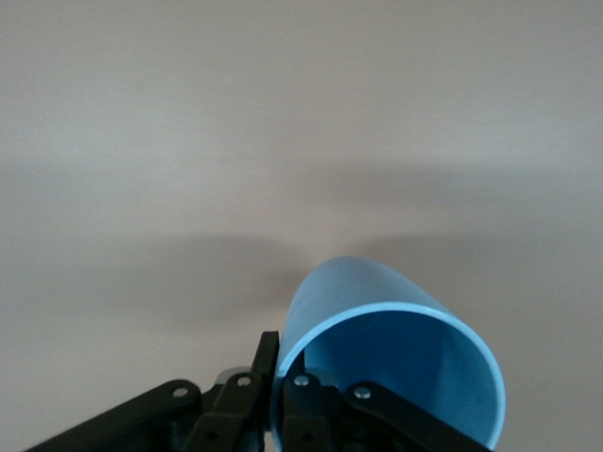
distance from camera to pixel (533,126) = 27.7 cm.
distance from camera to the blue cup at pixel (395,359) = 18.8 cm.
distance from camera to pixel (581,388) = 31.8 cm.
distance from camera to pixel (473,337) = 11.5 cm.
distance from camera to pixel (531,189) = 28.5 cm.
distance from camera to pixel (354,18) = 25.8 cm.
